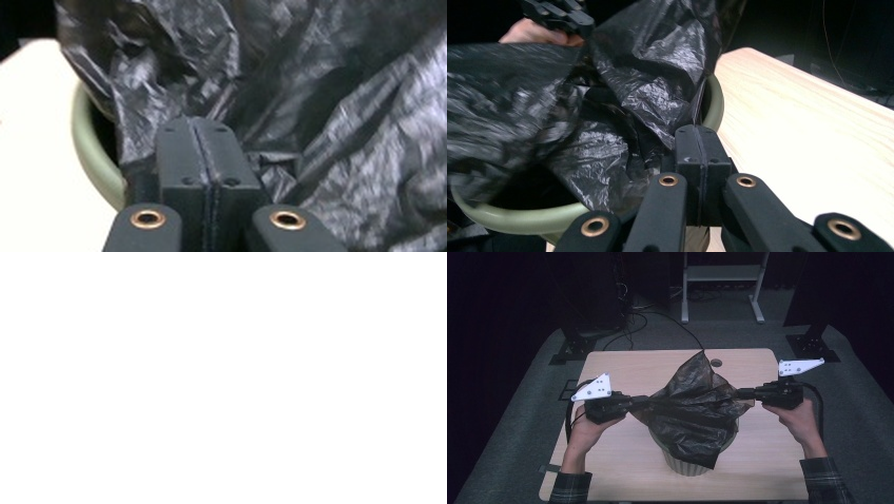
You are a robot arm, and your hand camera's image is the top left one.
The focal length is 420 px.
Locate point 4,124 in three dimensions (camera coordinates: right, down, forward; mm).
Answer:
(-275, -1, 486)

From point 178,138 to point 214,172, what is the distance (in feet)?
0.08

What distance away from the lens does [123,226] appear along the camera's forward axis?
0.07 m

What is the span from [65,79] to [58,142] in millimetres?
151

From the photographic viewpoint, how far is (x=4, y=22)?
1.54 m

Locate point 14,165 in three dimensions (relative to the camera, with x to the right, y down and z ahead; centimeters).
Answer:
(-23.1, 4.4, 42.8)

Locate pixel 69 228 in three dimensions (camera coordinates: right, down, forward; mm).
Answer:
(-142, 95, 367)

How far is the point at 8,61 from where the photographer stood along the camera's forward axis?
0.62 m

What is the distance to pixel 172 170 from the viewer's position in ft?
0.29

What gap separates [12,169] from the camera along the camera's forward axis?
424 mm

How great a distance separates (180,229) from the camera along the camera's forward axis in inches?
2.68

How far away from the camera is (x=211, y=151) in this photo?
0.317 ft

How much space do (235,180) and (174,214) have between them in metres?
0.02

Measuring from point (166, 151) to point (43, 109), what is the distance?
1.570 ft

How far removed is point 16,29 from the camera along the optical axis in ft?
5.37

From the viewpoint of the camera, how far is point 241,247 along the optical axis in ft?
0.28
